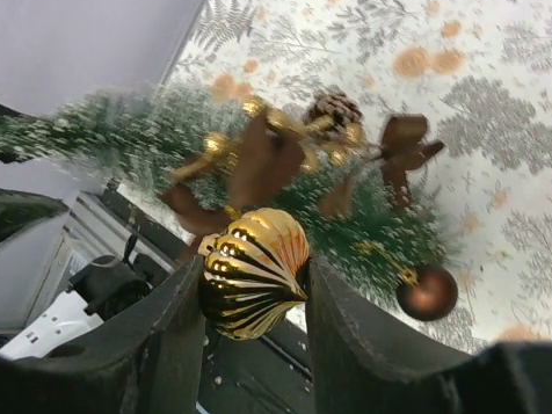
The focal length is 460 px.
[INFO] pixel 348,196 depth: 29 centimeters.
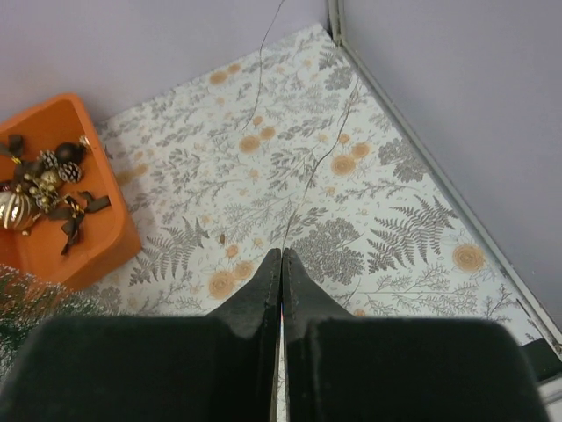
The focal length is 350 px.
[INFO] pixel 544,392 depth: 40 centimeters.
